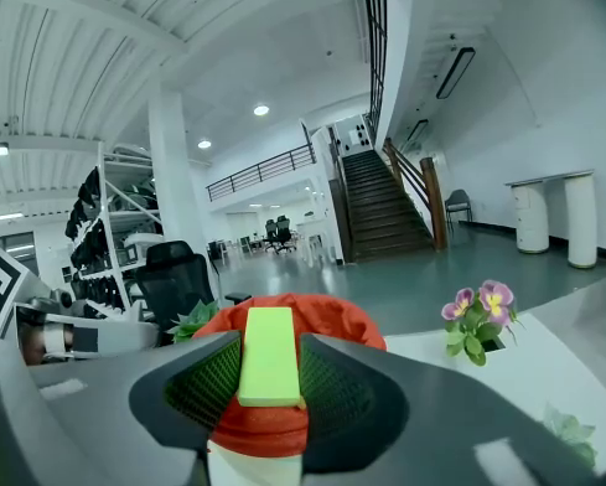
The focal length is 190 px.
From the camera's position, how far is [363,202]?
3.579 m

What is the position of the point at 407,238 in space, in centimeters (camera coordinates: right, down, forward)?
(160.7, -6.6, 277.2)

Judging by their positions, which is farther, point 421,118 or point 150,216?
point 421,118

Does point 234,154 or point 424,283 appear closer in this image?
point 424,283

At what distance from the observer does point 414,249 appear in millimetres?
2604

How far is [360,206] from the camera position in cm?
352.7

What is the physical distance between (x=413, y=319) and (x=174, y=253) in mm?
1831

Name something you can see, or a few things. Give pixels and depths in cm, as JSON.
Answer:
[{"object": "lime block", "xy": [268, 356], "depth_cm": 9.7}]

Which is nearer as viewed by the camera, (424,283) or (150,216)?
(150,216)

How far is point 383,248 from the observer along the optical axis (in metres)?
2.758

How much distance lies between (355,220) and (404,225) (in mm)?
839

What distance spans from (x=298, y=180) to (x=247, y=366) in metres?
5.534

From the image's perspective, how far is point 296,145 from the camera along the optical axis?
17.833 feet

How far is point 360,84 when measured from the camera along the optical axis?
4072 mm

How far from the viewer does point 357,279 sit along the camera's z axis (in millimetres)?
2235

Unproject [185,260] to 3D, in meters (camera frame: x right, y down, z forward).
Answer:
(-0.851, 0.133, 1.195)

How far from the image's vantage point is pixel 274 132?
17.543 feet

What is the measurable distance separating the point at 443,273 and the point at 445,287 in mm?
312
